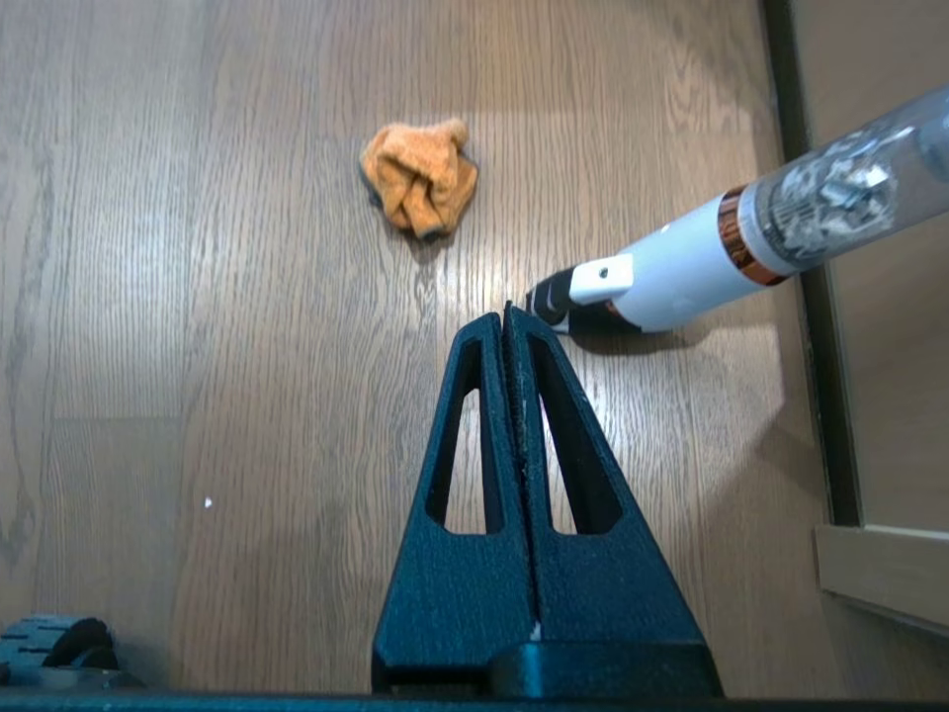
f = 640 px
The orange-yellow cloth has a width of 10.5cm.
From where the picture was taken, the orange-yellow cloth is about 59.8cm away.
